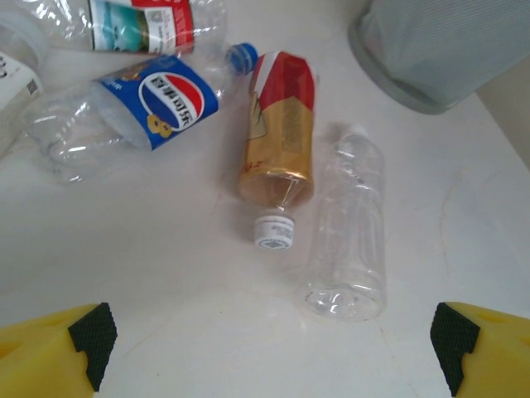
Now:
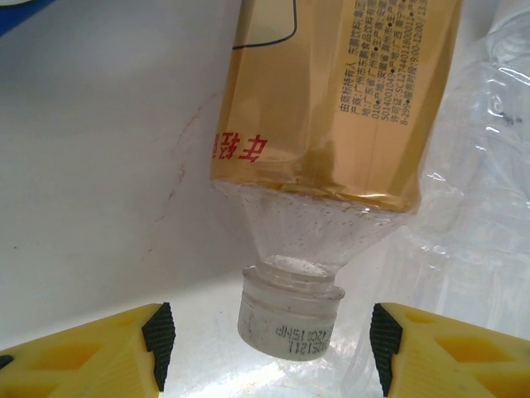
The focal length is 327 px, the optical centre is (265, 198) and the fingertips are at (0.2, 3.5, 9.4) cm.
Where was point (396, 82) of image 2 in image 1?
[296, 143]
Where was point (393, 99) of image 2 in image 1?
[296, 148]
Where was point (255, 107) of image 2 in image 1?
[256, 154]
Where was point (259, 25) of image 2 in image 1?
[254, 133]
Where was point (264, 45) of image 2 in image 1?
[257, 138]
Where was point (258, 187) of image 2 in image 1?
[261, 174]
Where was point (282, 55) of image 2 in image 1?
[263, 139]
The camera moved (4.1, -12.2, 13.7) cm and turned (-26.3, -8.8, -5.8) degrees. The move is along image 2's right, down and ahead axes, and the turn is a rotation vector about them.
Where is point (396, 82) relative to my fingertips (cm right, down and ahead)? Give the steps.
In image 1: (296, 143)
Lens distortion: small
With the camera's turn undone = (296, 143) rotated by (26.3, 8.8, 5.8) degrees = (377, -36)
Parallax in y = -36 - 82 = -118 px
Pixels from centre = -36 - 198 = -234 px
Depth = (focal length * move down - pixels from centre * move ahead) / parallax = (327 * (-12.2) - (-234) * 13.7) / (-118) = (-3989.4 - (-3205.8)) / (-118) = -783.6 / (-118) = 6.6 cm
Right of the camera = (x - centre x) * depth / focal length = (396 - 265) * 6.6 / 327 = 2.6 cm
Down from the camera = (y - centre y) * depth / focal length = (82 - 198) * 6.6 / 327 = -2.3 cm
From the fingertips = (right, down, depth) - fingertips = (2.6, -2.3, 6.6) - (0.2, 3.5, 9.4) = (2.4, -5.8, -2.8) cm
Between the fingers? no
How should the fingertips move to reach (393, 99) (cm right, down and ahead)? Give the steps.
In image 1: (296, 148)
Lens distortion: small
With the camera's turn undone = (296, 148) rotated by (26.3, 8.8, 5.8) degrees = (376, -28)
Parallax in y = -28 - 99 = -127 px
Pixels from centre = -28 - 198 = -226 px
Depth = (focal length * move down - pixels from centre * move ahead) / parallax = (327 * (-12.2) - (-226) * 13.7) / (-127) = (-3989.4 - (-3096.2)) / (-127) = -893.2 / (-127) = 7.0 cm
Right of the camera = (x - centre x) * depth / focal length = (393 - 265) * 7.0 / 327 = 2.7 cm
Down from the camera = (y - centre y) * depth / focal length = (99 - 198) * 7.0 / 327 = -2.1 cm
From the fingertips = (right, down, depth) - fingertips = (2.7, -2.1, 7.0) - (0.2, 3.5, 9.4) = (2.5, -5.6, -2.4) cm
Between the fingers? no
